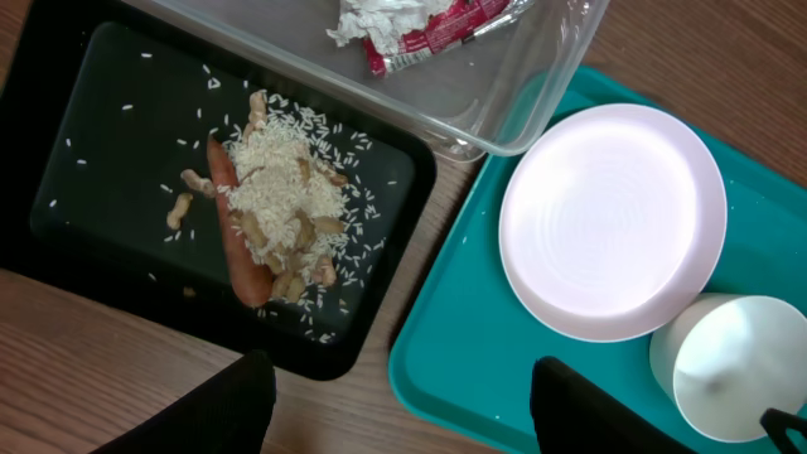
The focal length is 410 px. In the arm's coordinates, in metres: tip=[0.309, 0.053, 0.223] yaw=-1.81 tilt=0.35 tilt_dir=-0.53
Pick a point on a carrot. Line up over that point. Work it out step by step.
Carrot: at (250, 276)
Spot straight below the gripper: (372, 236)
Error right in the image ≈ -0.087 m
Error up in the image ≈ -0.025 m
Image right, in the arm's axes = (cos(yaw), sin(yaw)) = (cos(-1.81), sin(-1.81)) = (-0.237, -0.972)
Image up, in the arm's axes = (-sin(yaw), cos(yaw)) = (0.972, -0.237)
Move = error right · image right + error up · image up = -0.087 · (-0.237, -0.972) + (-0.025) · (0.972, -0.237) = (-0.004, 0.090) m
New position = tip + move = (0.309, 0.053) + (-0.004, 0.090) = (0.305, 0.143) m
Length of the move = √((-0.004)² + 0.090²) = 0.090 m
Lined up before moving (within 0.02 m)? 0.090 ≥ 0.02, so no
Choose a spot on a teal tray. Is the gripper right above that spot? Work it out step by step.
Teal tray: at (472, 342)
Spot straight below the gripper: (372, 236)
Error right in the image ≈ 0.083 m
Error up in the image ≈ -0.090 m
Image right, in the arm's axes = (cos(yaw), sin(yaw)) = (cos(-1.81), sin(-1.81)) = (-0.237, -0.972)
Image up, in the arm's axes = (-sin(yaw), cos(yaw)) = (0.972, -0.237)
Move = error right · image right + error up · image up = 0.083 · (-0.237, -0.972) + (-0.090) · (0.972, -0.237) = (-0.107, -0.059) m
New position = tip + move = (0.309, 0.053) + (-0.107, -0.059) = (0.202, -0.006) m
Length of the move = √((-0.107)² + (-0.059)²) = 0.122 m
Lined up (within 0.02 m)? 0.122 ≥ 0.02, so no
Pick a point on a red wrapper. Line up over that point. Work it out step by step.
Red wrapper: at (452, 25)
Spot straight below the gripper: (372, 236)
Error right in the image ≈ 0.053 m
Error up in the image ≈ 0.149 m
Image right, in the arm's axes = (cos(yaw), sin(yaw)) = (cos(-1.81), sin(-1.81)) = (-0.237, -0.972)
Image up, in the arm's axes = (-sin(yaw), cos(yaw)) = (0.972, -0.237)
Move = error right · image right + error up · image up = 0.053 · (-0.237, -0.972) + 0.149 · (0.972, -0.237) = (0.132, -0.087) m
New position = tip + move = (0.309, 0.053) + (0.132, -0.087) = (0.441, -0.034) m
Length of the move = √(0.132² + (-0.087)²) = 0.158 m
Lined up before moving (within 0.02 m)? 0.158 ≥ 0.02, so no
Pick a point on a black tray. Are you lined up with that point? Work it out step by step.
Black tray: at (85, 245)
Spot straight below the gripper: (372, 236)
Error right in the image ≈ -0.214 m
Error up in the image ≈ -0.006 m
Image right, in the arm's axes = (cos(yaw), sin(yaw)) = (cos(-1.81), sin(-1.81)) = (-0.237, -0.972)
Image up, in the arm's axes = (-sin(yaw), cos(yaw)) = (0.972, -0.237)
Move = error right · image right + error up · image up = -0.214 · (-0.237, -0.972) + (-0.006) · (0.972, -0.237) = (0.045, 0.209) m
New position = tip + move = (0.309, 0.053) + (0.045, 0.209) = (0.354, 0.262) m
Length of the move = √(0.045² + 0.209²) = 0.214 m
Lined up (within 0.02 m)? 0.214 ≥ 0.02, so no
